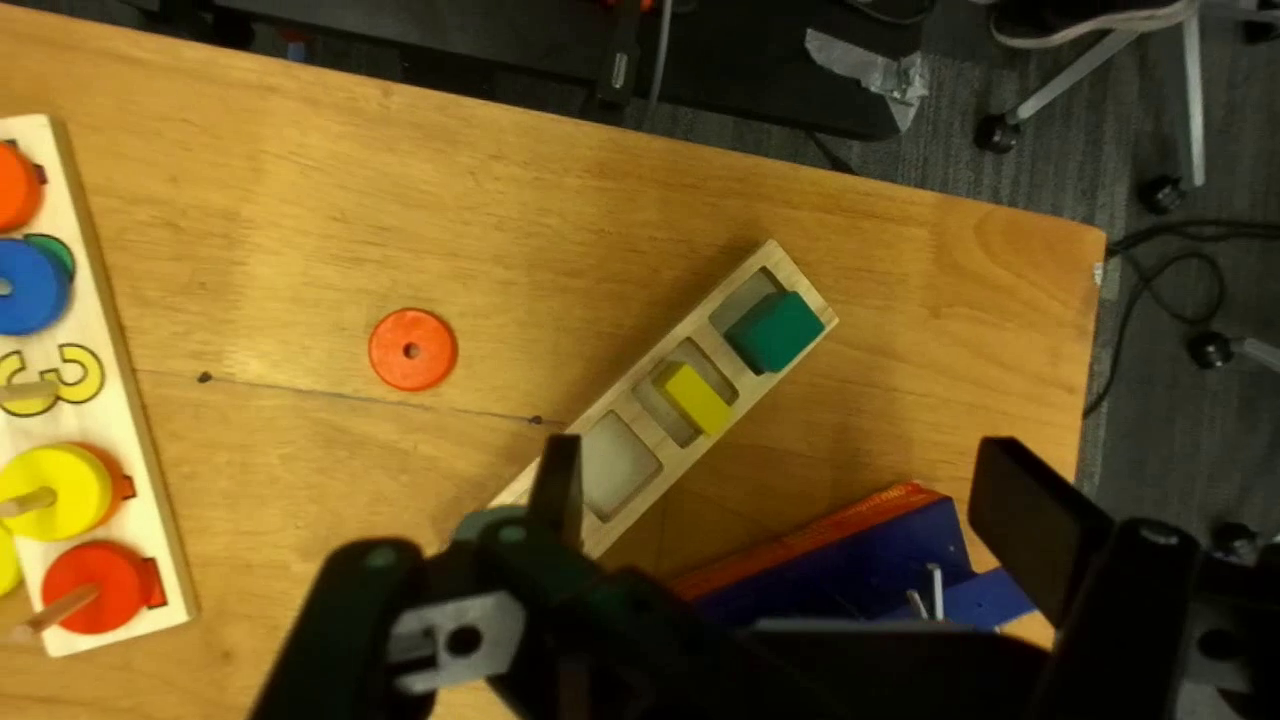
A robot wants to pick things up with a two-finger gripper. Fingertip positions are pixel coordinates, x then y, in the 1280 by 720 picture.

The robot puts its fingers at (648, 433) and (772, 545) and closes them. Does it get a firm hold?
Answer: No

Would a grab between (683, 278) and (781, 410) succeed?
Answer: Yes

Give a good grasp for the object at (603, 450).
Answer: [[633, 331], [738, 444]]

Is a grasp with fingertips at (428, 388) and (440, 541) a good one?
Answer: No

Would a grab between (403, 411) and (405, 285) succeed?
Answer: Yes

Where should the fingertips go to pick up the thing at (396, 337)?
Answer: [[410, 284], [417, 413]]

